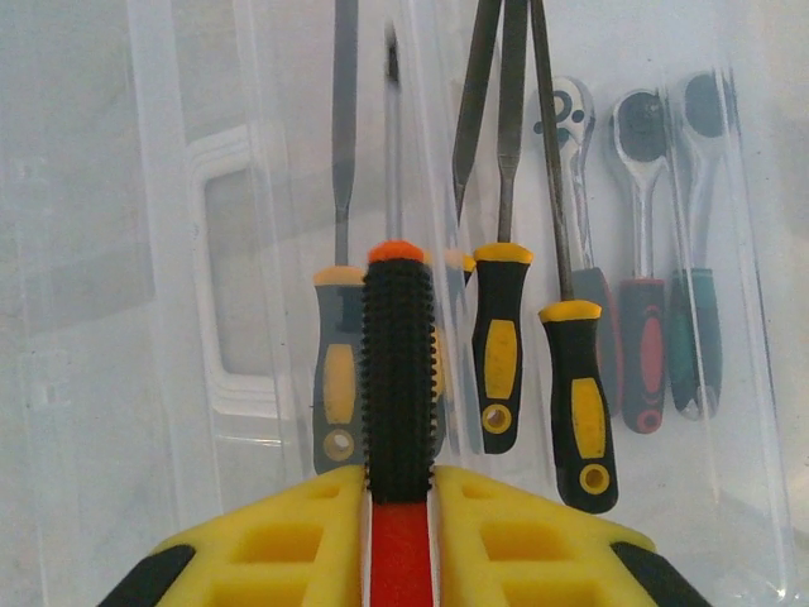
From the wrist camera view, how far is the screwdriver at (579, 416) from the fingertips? 6.9 centimeters
